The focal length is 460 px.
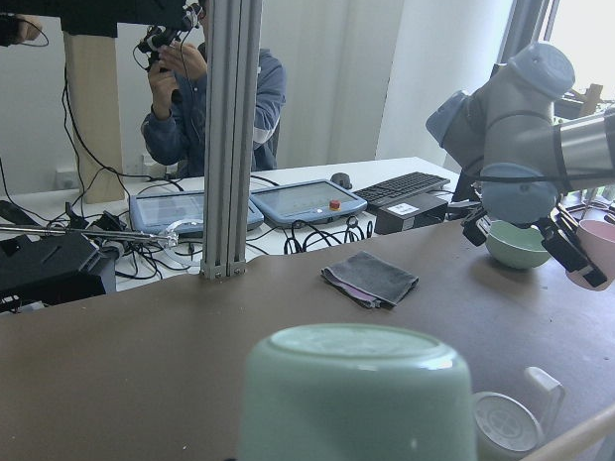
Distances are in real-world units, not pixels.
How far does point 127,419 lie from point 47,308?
0.778 feet

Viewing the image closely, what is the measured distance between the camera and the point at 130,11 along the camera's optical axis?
1.040 m

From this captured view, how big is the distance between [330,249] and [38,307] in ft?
1.586

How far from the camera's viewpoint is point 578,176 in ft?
1.675

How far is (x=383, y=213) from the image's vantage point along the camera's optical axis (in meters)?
1.192

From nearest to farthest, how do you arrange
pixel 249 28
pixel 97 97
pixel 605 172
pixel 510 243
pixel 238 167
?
pixel 605 172, pixel 249 28, pixel 238 167, pixel 510 243, pixel 97 97

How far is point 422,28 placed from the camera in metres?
2.375

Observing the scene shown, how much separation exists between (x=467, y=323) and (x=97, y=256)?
23.01 inches

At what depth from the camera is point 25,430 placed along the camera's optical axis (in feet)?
1.477

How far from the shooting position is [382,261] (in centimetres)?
82.6

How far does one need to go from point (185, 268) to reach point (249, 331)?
1.203 feet

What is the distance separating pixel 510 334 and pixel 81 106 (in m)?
1.015

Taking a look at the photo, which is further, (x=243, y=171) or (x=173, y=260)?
(x=173, y=260)

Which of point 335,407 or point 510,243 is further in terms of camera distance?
point 510,243

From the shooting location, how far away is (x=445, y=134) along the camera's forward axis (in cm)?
66.6

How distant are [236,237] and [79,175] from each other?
0.630 m

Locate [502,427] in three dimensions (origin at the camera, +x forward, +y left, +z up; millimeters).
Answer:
(315, -134, -135)

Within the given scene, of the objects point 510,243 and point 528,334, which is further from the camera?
point 510,243

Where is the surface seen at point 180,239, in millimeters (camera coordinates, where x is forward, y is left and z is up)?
(1047, 289, -20)

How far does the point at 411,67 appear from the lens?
8.027 ft

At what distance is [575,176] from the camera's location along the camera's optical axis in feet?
1.680

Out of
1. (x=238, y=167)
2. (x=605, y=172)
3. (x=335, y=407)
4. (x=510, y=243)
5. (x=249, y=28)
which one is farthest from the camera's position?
(x=510, y=243)

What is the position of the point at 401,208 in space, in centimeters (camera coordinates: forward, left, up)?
(121.1, -24.6, 5.7)
